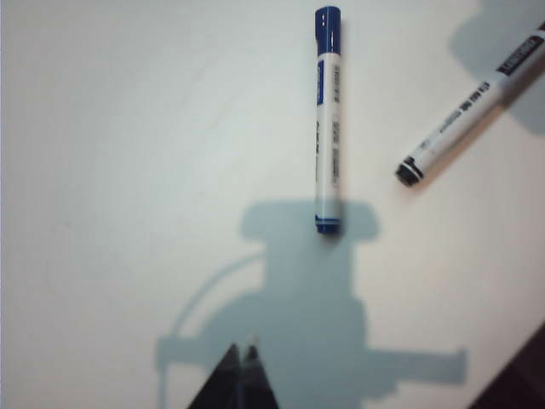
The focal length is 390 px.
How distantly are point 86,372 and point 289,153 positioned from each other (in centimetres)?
21.2

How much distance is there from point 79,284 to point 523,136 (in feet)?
1.023

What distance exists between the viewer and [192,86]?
282mm

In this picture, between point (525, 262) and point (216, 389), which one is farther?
point (525, 262)

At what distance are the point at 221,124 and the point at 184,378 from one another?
0.574ft

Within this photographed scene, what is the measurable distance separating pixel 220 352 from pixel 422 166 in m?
0.174

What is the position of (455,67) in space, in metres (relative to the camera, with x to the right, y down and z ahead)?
(0.109, -0.085, 0.241)

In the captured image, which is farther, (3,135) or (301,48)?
(3,135)

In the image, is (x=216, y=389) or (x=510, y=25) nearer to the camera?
(x=216, y=389)

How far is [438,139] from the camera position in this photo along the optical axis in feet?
0.739

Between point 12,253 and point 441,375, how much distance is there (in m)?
0.318

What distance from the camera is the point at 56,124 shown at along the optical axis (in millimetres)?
306

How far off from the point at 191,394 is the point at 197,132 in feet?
0.585

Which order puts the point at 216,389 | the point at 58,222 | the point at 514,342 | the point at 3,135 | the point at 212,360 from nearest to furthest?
1. the point at 216,389
2. the point at 514,342
3. the point at 212,360
4. the point at 58,222
5. the point at 3,135

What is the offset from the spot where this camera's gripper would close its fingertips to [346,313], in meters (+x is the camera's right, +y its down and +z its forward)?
(0.050, 0.029, 0.145)

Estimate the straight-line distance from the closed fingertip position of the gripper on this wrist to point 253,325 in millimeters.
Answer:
163

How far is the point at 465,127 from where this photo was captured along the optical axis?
22.4 cm

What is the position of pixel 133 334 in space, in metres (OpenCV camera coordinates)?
(-0.103, 0.090, 0.272)

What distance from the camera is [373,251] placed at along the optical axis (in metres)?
0.240

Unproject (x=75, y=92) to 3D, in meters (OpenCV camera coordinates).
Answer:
(-0.161, -0.089, 0.306)

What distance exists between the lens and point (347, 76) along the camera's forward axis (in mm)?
256

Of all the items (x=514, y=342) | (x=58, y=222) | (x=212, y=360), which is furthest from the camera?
(x=58, y=222)

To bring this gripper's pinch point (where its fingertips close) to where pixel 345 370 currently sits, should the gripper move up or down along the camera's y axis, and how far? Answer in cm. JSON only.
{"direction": "down", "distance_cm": 6.2}

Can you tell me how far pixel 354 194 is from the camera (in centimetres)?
24.7

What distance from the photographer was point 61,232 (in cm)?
29.5

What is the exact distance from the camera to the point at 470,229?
0.751 feet

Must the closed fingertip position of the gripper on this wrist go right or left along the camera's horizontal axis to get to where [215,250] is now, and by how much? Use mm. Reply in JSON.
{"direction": "left", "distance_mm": 35}
